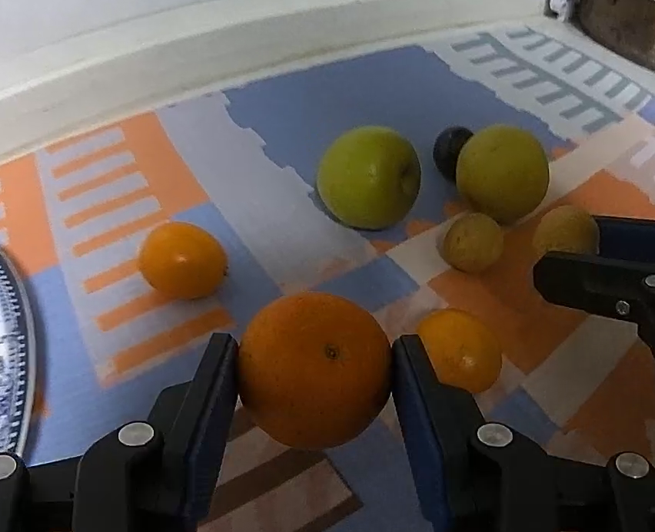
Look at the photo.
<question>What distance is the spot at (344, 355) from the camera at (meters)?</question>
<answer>The camera is 0.103 meters from the spot at (344, 355).</answer>
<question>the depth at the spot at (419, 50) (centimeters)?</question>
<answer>37.4 centimeters.</answer>
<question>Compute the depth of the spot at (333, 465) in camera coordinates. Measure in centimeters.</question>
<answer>Approximately 15.2 centimeters.</answer>
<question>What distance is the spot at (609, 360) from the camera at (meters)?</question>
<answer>Somewhere near 0.180 meters.</answer>
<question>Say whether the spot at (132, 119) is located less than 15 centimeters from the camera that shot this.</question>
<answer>No</answer>
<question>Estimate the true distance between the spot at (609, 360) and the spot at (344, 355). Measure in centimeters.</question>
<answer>Roughly 14.5 centimeters in a straight line.</answer>
